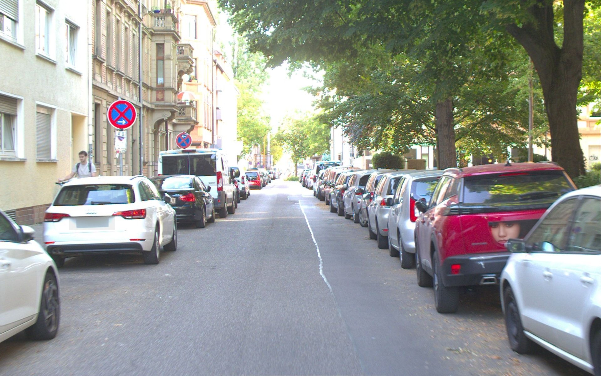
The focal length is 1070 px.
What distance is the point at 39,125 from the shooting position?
26.7 meters

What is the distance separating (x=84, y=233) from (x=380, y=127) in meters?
45.0

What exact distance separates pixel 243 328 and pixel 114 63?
27.8 meters

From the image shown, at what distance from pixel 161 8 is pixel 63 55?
886 inches

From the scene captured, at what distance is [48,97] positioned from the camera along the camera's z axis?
27.7m

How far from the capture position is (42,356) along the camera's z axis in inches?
359

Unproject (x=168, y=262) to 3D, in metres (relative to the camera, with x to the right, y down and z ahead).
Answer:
(-2.15, 1.28, 17.73)

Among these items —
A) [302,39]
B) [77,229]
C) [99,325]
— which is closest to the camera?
[99,325]

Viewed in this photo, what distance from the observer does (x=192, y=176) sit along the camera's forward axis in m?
28.5

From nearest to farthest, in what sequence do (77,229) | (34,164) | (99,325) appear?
(99,325) < (77,229) < (34,164)

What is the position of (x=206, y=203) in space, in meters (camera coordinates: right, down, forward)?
(-2.35, 0.49, 27.50)

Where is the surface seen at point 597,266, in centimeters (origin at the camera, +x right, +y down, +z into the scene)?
(193, 53, 695)

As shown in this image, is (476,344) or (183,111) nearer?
(476,344)

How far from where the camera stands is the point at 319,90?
2224 inches

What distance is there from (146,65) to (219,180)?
14965 millimetres

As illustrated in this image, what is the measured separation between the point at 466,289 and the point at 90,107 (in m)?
23.8

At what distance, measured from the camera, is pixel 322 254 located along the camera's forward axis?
1929 centimetres

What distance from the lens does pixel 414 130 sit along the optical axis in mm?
57095

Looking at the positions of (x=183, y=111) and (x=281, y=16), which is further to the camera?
(x=183, y=111)

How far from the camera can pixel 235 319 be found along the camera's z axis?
11.0 metres

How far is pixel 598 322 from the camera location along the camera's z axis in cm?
672

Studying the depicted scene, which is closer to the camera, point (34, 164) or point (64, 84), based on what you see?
point (34, 164)

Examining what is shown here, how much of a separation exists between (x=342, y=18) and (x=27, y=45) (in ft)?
39.0
